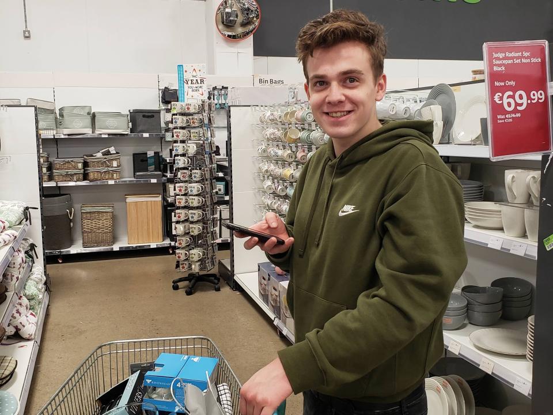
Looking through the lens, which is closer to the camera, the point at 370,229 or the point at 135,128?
the point at 370,229

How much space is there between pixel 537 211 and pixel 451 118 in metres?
0.95

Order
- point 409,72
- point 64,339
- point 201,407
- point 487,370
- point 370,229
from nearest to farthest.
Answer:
point 370,229 < point 201,407 < point 487,370 < point 64,339 < point 409,72

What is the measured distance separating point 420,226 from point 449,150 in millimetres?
1725

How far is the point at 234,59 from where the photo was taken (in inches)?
280

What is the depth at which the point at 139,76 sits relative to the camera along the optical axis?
690 centimetres

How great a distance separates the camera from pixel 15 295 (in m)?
3.39

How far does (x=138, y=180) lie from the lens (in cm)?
662

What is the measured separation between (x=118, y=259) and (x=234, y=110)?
9.32 feet

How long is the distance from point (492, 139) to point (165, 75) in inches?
244

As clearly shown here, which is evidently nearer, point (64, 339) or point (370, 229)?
point (370, 229)

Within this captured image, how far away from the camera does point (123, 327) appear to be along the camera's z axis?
4.29m

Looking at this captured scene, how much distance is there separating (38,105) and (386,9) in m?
5.63

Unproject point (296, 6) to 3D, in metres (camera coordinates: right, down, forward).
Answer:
(0.31, -3.10, 7.80)

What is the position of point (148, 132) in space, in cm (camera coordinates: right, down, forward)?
(-168, -99, 666)

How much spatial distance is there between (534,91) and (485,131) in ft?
3.40

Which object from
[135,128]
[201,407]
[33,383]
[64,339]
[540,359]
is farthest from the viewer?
[135,128]

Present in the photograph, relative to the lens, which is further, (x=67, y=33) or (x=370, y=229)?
(x=67, y=33)

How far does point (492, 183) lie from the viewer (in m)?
2.96

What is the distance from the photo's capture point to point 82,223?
21.5 ft

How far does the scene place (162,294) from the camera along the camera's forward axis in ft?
17.0

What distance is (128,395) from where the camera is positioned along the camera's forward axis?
1669 millimetres

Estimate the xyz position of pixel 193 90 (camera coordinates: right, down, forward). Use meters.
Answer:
(-0.83, -1.18, 5.11)
